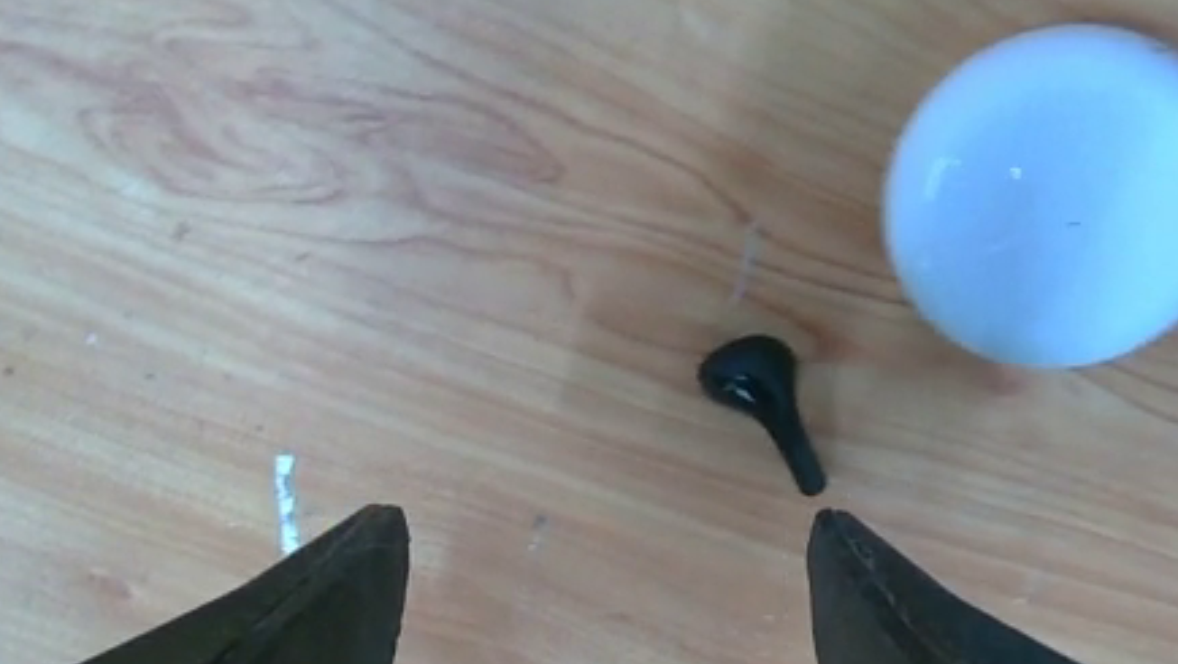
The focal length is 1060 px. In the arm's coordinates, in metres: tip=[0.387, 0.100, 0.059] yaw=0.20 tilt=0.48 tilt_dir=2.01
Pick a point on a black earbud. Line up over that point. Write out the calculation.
Black earbud: pixel (751, 372)
Going straight down, the gripper lands at: (643, 415)
Offset right in the image ≈ 0.020 m
Offset up in the image ≈ 0.011 m
Image right, in the arm's axes = (cos(yaw), sin(yaw)) = (cos(0.20), sin(0.20)) = (0.980, 0.199)
Image up, in the arm's axes = (-sin(yaw), cos(yaw)) = (-0.199, 0.980)
Move = offset right × image right + offset up × image up = 0.020 × (0.980, 0.199) + 0.011 × (-0.199, 0.980) = (0.017, 0.015) m
New position = tip + move = (0.387, 0.100) + (0.017, 0.015) = (0.404, 0.115) m
Distance to move = √(0.017² + 0.015²) = 0.023 m
Lined up before moving (within 0.02 m)? 0.023 ≥ 0.02, so no
